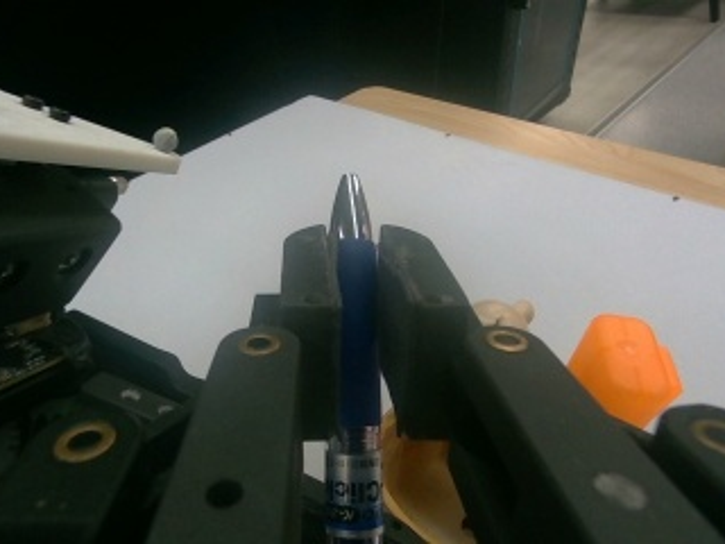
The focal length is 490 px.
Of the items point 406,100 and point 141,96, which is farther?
point 141,96

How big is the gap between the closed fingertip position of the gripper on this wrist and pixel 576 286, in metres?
0.25

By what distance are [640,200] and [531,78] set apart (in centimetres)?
139.3

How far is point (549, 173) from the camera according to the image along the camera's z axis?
0.42 meters

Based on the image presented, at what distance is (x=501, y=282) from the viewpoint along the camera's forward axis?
326 mm

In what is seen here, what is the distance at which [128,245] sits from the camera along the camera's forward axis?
1.255 feet

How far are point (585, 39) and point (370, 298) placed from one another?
307.4cm

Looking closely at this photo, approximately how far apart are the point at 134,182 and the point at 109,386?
39.7 cm

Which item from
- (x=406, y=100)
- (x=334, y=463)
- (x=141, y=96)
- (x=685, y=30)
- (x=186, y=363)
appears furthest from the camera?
(x=685, y=30)

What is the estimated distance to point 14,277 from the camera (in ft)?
0.31

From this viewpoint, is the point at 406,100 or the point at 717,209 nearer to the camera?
the point at 717,209

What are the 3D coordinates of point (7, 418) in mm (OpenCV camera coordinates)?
(-74, 30, 96)

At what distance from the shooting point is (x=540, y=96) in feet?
5.73

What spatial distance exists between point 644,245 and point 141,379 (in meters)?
0.33

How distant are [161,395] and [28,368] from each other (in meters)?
0.03

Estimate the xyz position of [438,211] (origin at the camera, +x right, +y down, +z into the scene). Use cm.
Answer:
(5.8, -4.7, 39.1)

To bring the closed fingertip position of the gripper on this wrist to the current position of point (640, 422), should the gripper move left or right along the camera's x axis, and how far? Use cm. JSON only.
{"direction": "right", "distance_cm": 6.8}

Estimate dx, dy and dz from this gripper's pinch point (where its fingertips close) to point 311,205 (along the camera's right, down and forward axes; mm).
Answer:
(-42, -62, 299)

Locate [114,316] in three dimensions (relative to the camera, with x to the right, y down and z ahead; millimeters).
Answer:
(-169, 30, 322)

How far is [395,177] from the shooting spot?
1.429 feet

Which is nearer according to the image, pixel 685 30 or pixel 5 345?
pixel 5 345

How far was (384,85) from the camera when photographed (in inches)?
52.02

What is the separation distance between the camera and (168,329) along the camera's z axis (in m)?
0.31

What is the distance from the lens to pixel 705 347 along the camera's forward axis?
0.28m

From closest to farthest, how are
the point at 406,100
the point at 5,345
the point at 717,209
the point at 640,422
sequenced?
1. the point at 5,345
2. the point at 640,422
3. the point at 717,209
4. the point at 406,100

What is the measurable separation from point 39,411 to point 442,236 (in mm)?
299

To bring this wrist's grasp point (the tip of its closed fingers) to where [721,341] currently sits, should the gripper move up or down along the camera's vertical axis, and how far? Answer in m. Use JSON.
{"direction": "down", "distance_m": 0.031}
